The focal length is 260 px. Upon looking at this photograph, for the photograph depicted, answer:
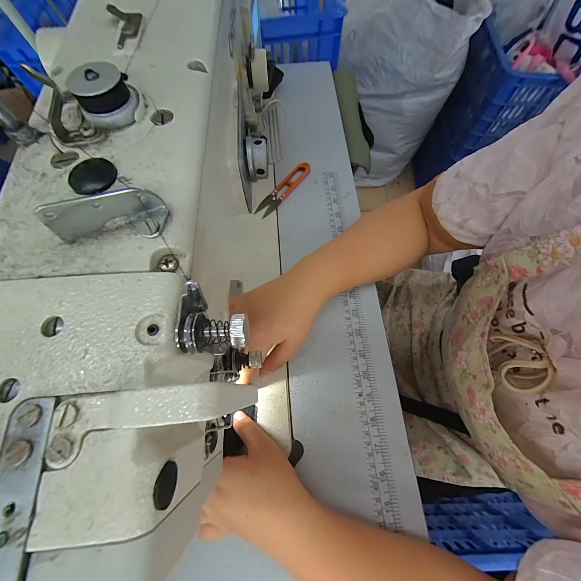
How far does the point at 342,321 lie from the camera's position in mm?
331

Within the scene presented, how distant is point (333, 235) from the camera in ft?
1.238

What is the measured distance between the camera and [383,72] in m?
0.949

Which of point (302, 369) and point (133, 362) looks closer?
point (133, 362)

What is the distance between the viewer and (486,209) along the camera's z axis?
10.00 inches

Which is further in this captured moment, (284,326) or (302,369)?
(302,369)

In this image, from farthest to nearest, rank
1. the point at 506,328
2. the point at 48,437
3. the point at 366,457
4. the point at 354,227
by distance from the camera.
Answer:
the point at 354,227 > the point at 366,457 > the point at 506,328 > the point at 48,437

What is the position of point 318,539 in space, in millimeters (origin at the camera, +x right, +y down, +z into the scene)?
(22, 193, 200)

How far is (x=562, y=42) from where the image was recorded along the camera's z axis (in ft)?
2.405

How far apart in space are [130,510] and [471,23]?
122.9cm

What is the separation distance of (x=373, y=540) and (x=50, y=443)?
260 millimetres

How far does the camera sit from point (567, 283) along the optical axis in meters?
0.195

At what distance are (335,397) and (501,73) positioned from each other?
1.128 metres

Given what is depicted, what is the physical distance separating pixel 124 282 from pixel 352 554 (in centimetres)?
26.0

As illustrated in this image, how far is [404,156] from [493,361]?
123.6cm

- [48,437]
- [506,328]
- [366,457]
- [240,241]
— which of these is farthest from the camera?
[240,241]

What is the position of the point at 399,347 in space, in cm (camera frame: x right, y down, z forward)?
(20.6, 10.7, 48.5)

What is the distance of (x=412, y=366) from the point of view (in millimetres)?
475

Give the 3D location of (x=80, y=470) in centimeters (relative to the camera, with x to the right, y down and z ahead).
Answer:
(-6.5, 5.6, 8.0)

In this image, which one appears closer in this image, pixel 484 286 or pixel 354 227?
pixel 484 286

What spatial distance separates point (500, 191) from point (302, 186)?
0.829 feet

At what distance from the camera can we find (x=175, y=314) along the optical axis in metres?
0.102

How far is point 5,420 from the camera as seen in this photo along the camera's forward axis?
85mm
